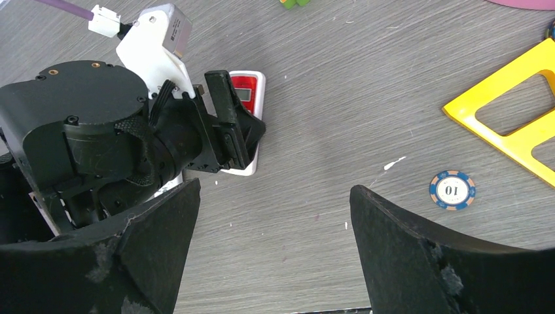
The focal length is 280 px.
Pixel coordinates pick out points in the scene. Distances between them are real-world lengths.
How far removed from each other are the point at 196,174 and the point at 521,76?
38.8 centimetres

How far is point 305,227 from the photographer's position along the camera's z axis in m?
0.350

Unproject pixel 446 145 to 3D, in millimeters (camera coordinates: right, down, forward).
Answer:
(170, -13, 286)

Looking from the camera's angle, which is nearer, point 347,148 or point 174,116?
point 174,116

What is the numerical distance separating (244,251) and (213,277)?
7.0cm

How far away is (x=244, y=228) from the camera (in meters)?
0.385

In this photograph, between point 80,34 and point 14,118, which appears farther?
point 80,34

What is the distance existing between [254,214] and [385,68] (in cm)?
23.9

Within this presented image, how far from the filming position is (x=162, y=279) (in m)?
0.105

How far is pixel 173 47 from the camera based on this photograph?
232 millimetres

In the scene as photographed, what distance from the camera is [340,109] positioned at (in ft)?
1.077

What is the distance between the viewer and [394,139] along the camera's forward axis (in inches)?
12.04

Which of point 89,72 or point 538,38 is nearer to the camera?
point 89,72

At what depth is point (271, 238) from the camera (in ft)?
1.211

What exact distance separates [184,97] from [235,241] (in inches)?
8.78

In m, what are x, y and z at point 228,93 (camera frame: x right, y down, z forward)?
(-0.047, -0.058, 0.258)

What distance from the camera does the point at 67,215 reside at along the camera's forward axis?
0.556ft

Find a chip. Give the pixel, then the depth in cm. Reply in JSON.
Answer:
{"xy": [452, 190], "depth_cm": 28.3}
